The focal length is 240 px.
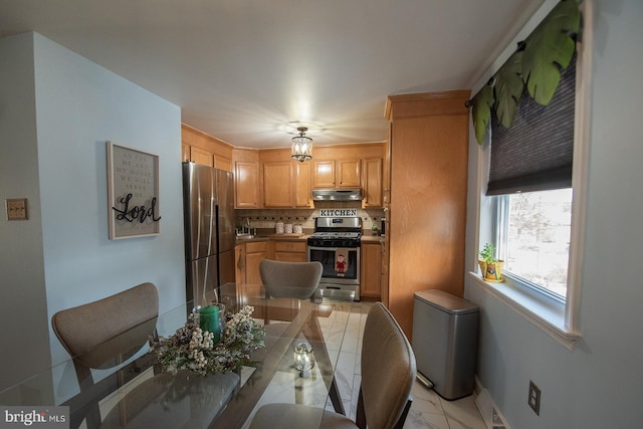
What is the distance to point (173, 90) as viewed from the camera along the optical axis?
1989 mm

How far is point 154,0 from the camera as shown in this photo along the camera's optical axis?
3.62ft

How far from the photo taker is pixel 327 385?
41.1 inches

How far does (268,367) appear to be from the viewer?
3.77ft

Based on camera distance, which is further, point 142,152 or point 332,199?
point 332,199

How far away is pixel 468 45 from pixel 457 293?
70.6 inches

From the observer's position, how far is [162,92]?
203 centimetres

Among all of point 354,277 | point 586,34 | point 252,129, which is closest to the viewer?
point 586,34

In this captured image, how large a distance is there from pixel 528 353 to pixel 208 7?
7.50ft

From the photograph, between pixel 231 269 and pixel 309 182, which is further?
pixel 309 182

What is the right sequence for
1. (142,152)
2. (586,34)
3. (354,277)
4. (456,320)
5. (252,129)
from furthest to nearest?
(354,277) > (252,129) > (142,152) > (456,320) > (586,34)

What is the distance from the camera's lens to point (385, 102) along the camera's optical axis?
86.5 inches

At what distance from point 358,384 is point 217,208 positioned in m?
2.30

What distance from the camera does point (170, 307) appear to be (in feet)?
7.47

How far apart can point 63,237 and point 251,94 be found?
1.60 metres

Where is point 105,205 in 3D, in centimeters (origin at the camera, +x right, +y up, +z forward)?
(-150, 6, 169)

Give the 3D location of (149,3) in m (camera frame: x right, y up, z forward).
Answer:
(-0.80, 0.98, 1.12)

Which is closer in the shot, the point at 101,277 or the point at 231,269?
the point at 101,277

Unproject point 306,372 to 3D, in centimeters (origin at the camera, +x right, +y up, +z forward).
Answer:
(-7, -74, 113)

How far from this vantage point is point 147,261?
6.64 feet

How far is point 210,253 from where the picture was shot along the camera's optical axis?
109 inches

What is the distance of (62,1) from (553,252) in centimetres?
260

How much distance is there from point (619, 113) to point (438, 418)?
179 centimetres
